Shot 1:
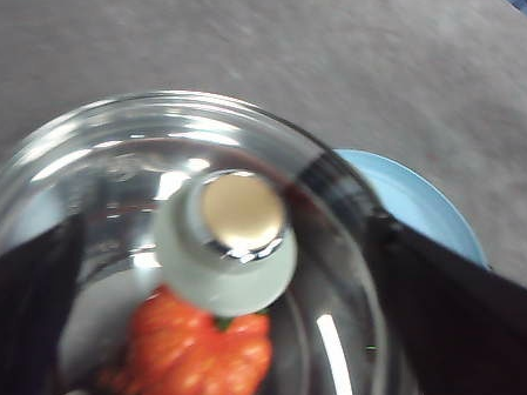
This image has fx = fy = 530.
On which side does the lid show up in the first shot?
Left.
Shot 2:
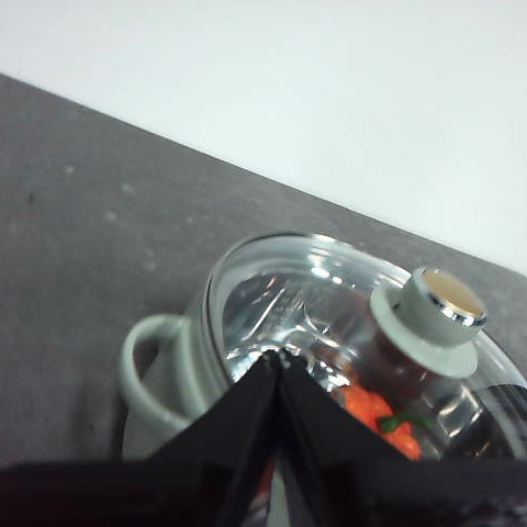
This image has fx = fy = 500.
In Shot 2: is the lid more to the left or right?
Right.
